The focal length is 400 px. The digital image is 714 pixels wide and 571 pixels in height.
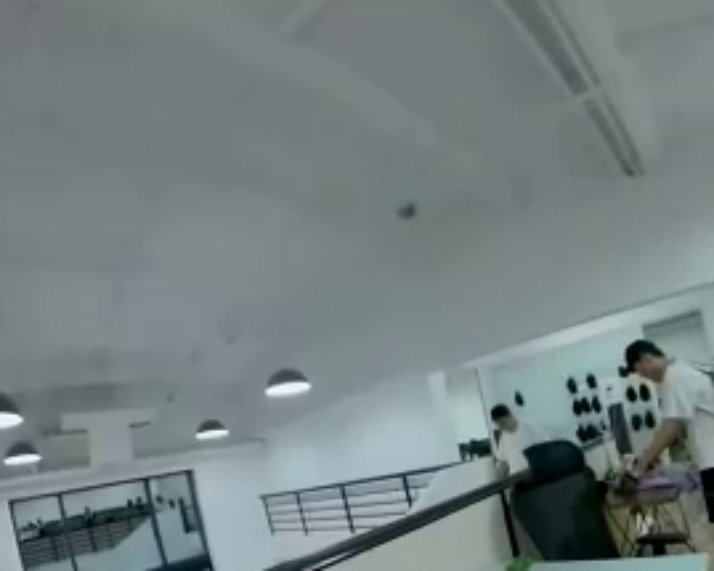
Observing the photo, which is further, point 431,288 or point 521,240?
point 431,288

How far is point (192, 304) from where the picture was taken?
5294mm

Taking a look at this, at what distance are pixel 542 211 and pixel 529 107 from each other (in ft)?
4.23

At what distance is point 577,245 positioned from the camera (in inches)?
142.76

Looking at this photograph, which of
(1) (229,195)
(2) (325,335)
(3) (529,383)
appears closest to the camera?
(1) (229,195)

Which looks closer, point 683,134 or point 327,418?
point 683,134

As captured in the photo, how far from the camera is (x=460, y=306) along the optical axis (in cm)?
453.3

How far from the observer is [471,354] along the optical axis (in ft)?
14.23

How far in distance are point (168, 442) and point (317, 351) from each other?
3050 mm

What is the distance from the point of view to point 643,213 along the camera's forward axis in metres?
3.19

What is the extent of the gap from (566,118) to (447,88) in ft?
3.35

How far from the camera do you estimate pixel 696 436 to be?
1434mm

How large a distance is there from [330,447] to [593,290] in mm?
4832

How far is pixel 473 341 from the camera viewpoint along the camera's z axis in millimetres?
4354

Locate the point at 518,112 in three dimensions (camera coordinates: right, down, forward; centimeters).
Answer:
(115.4, -143.6, 311.1)

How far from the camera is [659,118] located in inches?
111.43

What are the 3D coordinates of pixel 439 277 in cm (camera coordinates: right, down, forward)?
(94.4, -11.4, 485.9)

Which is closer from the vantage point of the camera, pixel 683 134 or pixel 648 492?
pixel 648 492

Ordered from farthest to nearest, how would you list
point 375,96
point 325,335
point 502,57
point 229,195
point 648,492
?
point 325,335 > point 229,195 > point 375,96 > point 502,57 > point 648,492

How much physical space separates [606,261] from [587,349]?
2086 mm

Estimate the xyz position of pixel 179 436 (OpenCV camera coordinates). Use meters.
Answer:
(-3.154, 2.323, 6.895)

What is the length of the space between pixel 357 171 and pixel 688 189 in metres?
2.94

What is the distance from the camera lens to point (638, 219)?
126.76 inches
